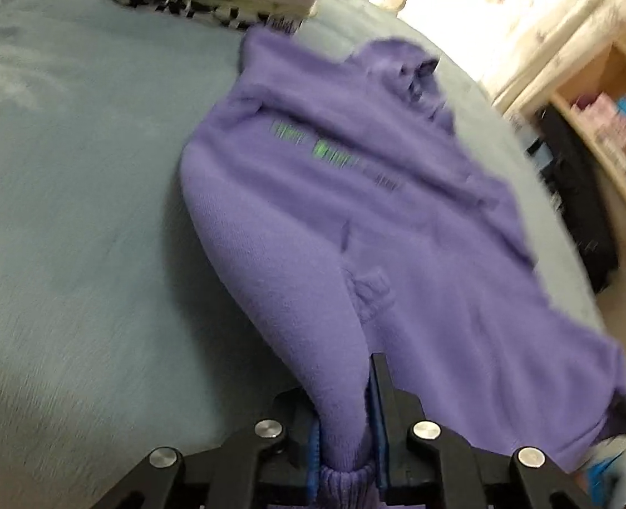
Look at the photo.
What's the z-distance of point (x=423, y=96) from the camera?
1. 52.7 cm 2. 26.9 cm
1
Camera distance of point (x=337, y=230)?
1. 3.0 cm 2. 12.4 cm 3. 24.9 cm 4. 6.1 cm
3
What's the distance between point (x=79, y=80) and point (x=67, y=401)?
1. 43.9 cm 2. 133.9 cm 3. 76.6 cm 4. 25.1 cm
4
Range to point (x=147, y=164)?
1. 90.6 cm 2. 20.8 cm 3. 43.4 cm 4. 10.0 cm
2
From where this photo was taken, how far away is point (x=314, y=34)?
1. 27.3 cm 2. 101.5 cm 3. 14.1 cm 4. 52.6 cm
4
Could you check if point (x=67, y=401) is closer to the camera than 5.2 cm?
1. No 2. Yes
1
